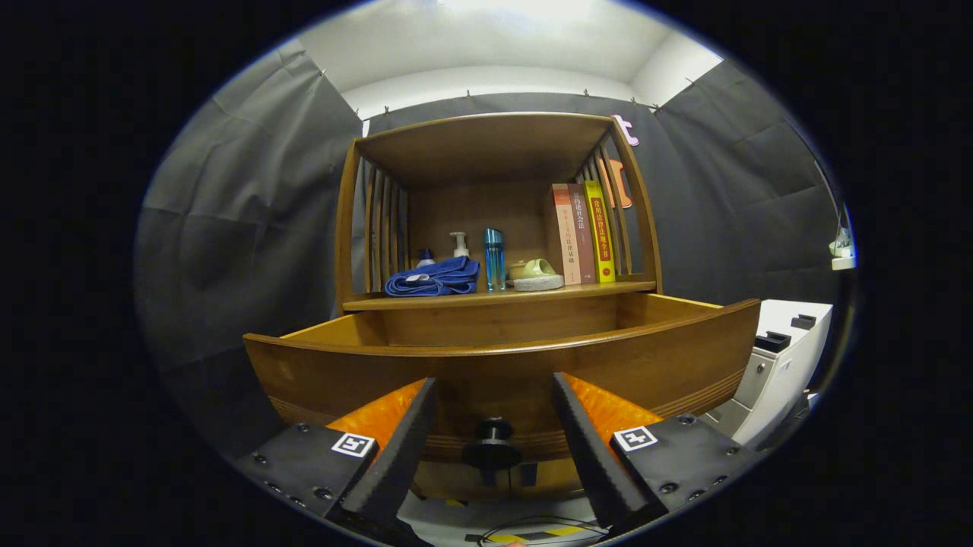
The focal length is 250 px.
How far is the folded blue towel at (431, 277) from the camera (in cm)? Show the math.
Actual size ≈ 20.1 cm
Edge pixels: (386, 281), (478, 273)
Size in the image = √((478 − 386)² + (281 − 273)²) = 92 px
Distance from the camera = focal length × actual size ÷ size in the image = 250 × 20.1 ÷ 92 = 54.6 cm
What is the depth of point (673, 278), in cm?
105.1
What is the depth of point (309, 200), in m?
0.773
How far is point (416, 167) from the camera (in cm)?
58.2
